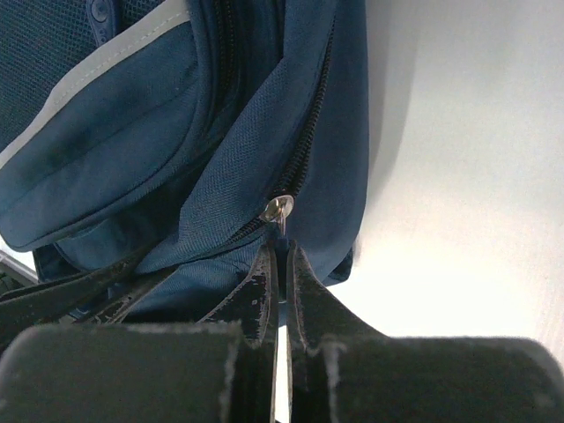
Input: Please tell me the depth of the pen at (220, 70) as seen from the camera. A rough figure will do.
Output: I don't see the pen anywhere in the frame.
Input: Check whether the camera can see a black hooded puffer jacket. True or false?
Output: false
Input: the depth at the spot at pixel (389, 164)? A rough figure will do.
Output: ~201 mm
